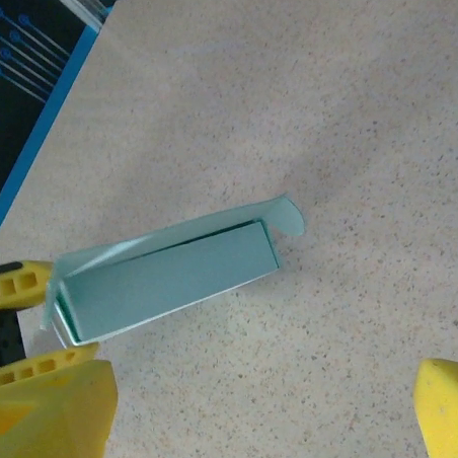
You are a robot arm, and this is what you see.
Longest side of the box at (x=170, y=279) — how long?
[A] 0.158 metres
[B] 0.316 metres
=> A
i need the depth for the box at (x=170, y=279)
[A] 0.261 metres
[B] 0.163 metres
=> A
